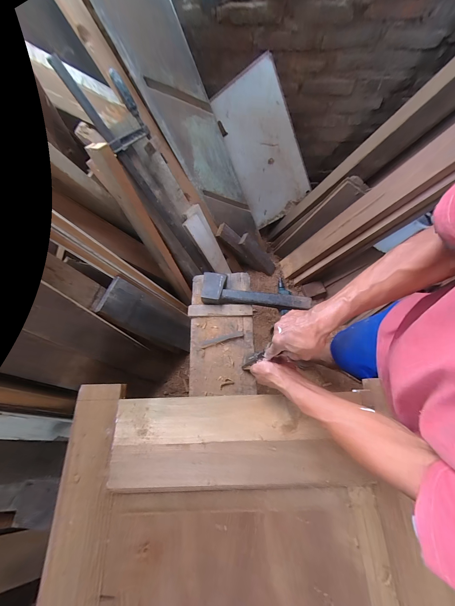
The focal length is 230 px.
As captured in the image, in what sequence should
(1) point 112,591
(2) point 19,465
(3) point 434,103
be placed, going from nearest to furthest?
(1) point 112,591, (2) point 19,465, (3) point 434,103

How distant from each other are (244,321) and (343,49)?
42.31 inches

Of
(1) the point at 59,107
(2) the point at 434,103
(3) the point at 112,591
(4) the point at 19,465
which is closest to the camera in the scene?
(3) the point at 112,591

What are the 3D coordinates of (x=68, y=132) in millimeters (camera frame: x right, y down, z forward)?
(-531, -571, 772)

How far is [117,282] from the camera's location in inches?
30.41

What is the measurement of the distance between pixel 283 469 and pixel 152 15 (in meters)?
1.16

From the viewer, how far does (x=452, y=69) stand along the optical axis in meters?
0.76

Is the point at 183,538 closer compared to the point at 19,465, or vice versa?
the point at 183,538

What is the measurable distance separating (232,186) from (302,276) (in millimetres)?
609

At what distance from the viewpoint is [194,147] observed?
86.4 centimetres

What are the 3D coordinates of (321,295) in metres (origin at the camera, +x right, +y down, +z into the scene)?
(0.540, -0.041, 1.319)

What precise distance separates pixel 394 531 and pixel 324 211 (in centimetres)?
117.9

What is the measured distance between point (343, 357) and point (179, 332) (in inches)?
26.30

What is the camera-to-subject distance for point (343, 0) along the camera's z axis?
0.74 meters

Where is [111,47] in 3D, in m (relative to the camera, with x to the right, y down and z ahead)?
(-0.329, -0.728, 0.656)

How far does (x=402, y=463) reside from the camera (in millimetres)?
306

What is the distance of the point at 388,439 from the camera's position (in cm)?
32.9

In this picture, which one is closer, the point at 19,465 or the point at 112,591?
the point at 112,591

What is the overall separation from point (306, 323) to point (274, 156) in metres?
0.98

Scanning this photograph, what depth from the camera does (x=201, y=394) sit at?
624 millimetres

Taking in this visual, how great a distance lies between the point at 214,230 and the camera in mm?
1122

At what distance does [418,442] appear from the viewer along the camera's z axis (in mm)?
314
